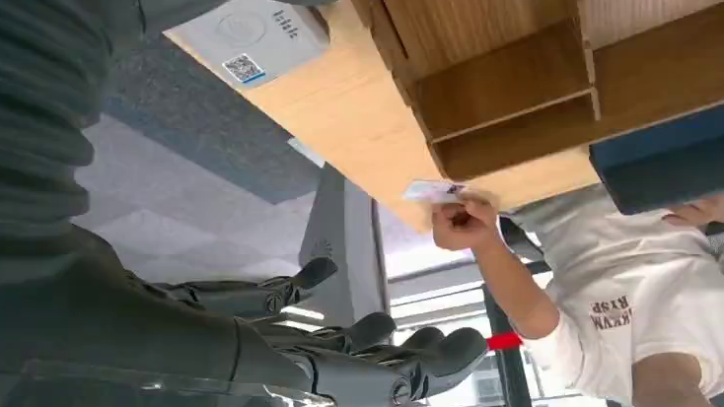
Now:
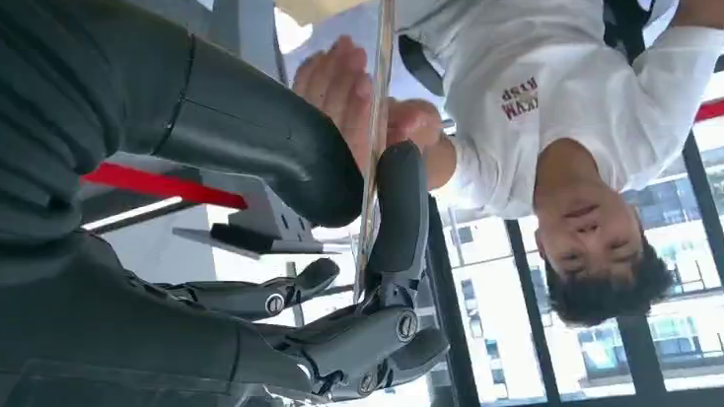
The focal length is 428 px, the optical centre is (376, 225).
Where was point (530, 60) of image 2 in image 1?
[627, 275]
